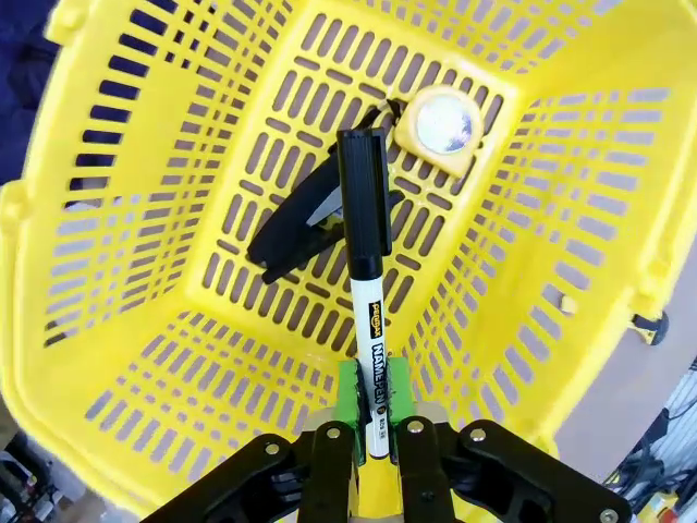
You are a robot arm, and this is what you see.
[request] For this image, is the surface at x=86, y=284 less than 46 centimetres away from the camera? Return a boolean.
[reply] True
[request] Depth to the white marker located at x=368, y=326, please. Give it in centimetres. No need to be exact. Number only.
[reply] 13
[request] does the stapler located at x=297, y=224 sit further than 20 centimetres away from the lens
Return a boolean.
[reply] True
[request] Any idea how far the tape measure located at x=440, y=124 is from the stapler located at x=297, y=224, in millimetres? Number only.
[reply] 127
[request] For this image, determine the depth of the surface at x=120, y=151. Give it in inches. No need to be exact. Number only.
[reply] 7
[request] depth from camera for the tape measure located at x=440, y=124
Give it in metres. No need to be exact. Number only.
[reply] 0.26
